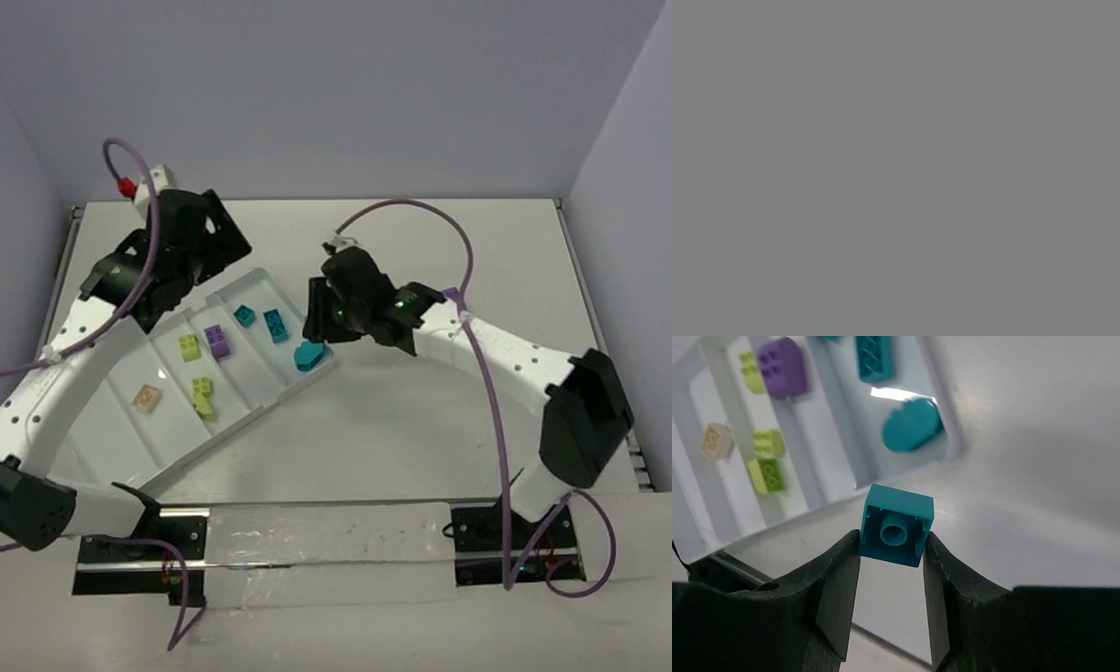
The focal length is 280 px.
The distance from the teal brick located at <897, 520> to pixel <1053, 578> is 21.1 centimeters.
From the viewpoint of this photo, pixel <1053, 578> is 26.9 centimeters away.
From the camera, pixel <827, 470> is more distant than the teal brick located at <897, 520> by 21.0 centimeters.
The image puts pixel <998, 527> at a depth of 28.2 centimeters.
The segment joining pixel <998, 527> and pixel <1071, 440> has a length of 10.4 centimeters.
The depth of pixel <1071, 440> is 24.4 centimeters.
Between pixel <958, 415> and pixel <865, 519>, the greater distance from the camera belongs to pixel <958, 415>.
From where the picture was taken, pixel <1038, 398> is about 24.9 centimeters away.
